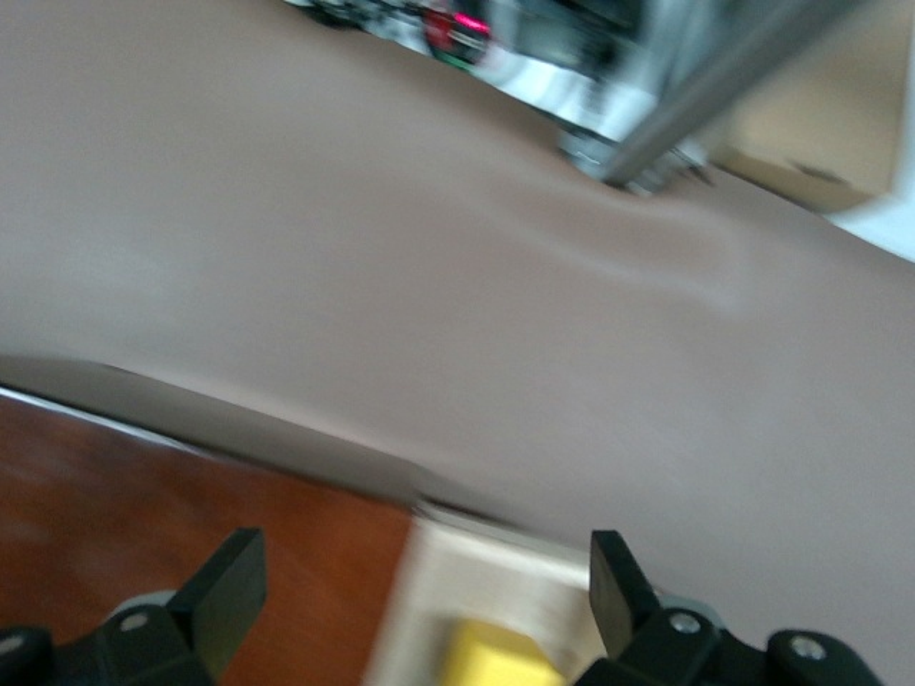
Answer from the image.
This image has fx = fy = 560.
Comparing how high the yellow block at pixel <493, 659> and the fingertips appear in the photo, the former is lower.
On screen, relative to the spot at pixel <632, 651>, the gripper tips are higher.
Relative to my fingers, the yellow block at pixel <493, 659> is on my right.
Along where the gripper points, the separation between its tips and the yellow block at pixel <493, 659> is 16.1 cm.
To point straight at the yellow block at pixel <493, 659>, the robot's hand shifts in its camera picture down.
